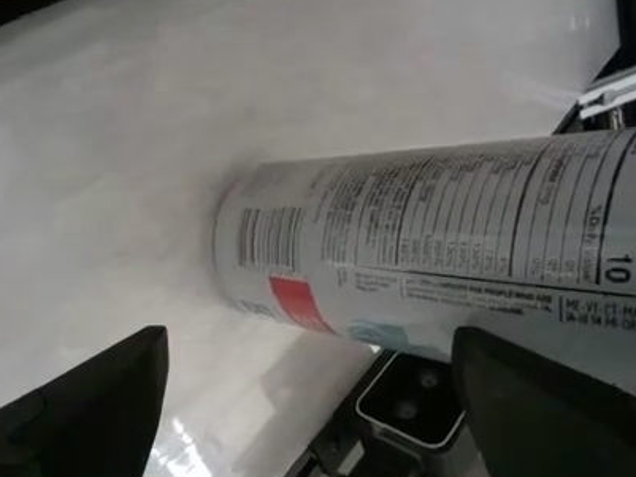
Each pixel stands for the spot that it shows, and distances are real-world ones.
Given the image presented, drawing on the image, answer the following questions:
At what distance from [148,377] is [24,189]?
7.8 cm

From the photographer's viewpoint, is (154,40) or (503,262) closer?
(503,262)

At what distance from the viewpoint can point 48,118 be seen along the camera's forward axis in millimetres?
136

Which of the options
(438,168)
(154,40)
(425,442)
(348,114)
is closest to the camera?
(438,168)

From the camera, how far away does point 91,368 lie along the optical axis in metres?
0.078

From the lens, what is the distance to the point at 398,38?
10.15 inches

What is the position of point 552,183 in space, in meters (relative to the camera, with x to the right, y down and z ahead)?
(0.046, -0.011, 0.108)

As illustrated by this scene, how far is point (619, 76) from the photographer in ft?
1.474

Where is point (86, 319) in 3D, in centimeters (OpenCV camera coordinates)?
(-7.0, 2.4, 14.7)

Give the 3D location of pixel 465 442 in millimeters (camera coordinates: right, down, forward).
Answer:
(57, 80, 205)

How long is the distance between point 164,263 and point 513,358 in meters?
0.114

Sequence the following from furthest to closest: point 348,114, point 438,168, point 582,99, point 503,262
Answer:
point 582,99
point 348,114
point 438,168
point 503,262

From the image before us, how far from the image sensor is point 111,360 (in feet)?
0.269

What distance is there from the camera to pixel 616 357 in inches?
3.79

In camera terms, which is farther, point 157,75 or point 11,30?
point 157,75

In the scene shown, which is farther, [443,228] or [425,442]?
[425,442]

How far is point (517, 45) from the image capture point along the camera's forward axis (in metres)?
0.353

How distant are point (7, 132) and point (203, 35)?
0.246 ft

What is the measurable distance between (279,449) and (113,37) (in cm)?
16.8

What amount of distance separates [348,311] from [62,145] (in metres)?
0.093

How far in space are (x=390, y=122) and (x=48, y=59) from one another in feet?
0.534

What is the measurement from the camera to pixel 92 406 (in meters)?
0.066

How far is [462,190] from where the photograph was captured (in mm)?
119
